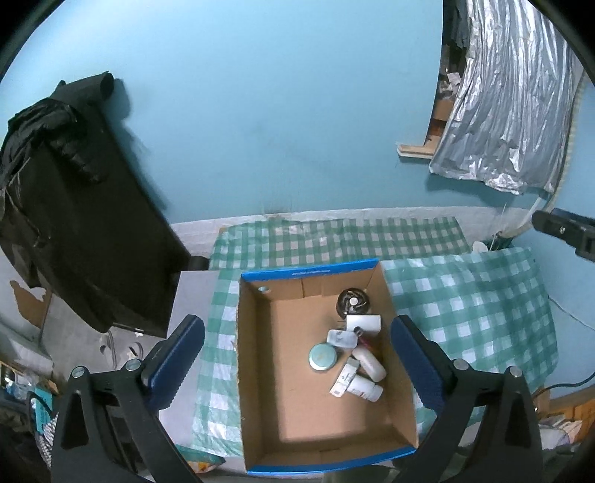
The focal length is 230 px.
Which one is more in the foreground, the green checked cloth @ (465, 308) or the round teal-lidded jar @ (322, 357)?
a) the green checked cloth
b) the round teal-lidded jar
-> b
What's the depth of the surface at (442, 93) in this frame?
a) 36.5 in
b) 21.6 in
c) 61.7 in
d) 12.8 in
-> b
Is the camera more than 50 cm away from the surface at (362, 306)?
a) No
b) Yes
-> a
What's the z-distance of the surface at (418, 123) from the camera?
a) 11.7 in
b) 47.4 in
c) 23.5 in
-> c
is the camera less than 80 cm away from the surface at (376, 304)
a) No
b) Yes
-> b
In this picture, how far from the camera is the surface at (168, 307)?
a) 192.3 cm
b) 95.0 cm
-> b
